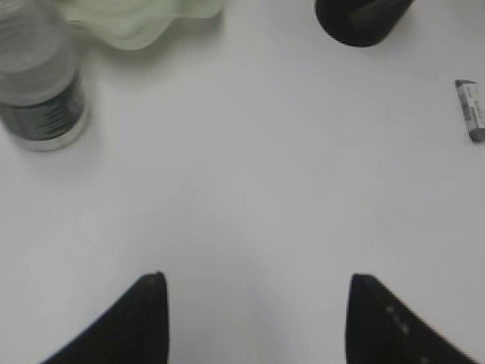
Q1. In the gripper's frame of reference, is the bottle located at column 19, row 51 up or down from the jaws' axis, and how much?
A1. 40 millimeters up

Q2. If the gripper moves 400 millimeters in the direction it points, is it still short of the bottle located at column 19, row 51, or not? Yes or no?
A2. no

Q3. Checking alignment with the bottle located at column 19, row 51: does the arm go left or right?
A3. left

